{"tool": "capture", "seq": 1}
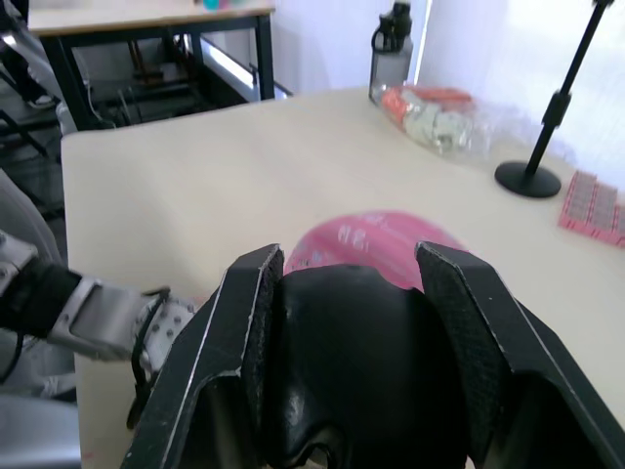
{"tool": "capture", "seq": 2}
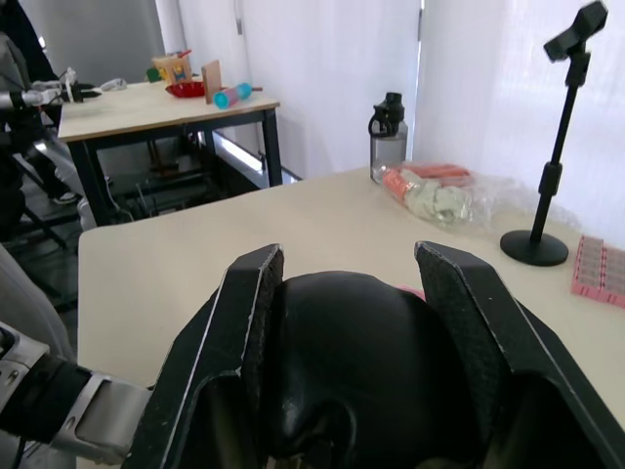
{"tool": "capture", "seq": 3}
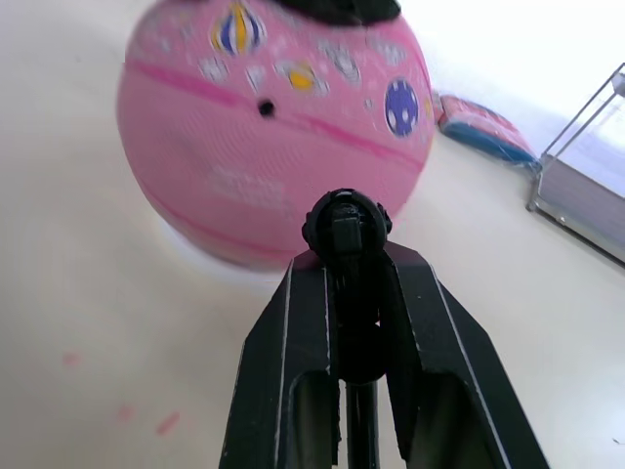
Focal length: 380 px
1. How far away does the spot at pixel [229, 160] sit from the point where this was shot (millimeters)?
159
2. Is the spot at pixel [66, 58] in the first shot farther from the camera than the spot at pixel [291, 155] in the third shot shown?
yes
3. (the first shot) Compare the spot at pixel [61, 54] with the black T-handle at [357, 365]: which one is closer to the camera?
black T-handle at [357, 365]
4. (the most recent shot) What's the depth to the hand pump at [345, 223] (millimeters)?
83
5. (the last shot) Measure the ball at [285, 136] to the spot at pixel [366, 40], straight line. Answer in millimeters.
58
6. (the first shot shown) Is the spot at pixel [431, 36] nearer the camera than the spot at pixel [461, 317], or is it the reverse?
spot at pixel [461, 317]
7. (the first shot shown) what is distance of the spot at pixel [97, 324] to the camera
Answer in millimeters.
311
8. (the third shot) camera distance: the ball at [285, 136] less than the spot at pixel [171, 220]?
yes
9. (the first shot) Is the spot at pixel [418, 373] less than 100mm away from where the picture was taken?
yes
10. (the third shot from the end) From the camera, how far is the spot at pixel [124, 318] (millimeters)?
320
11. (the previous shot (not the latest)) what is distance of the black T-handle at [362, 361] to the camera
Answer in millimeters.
67
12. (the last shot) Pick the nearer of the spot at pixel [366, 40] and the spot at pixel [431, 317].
spot at pixel [431, 317]
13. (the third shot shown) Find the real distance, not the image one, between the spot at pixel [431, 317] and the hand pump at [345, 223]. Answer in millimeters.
28
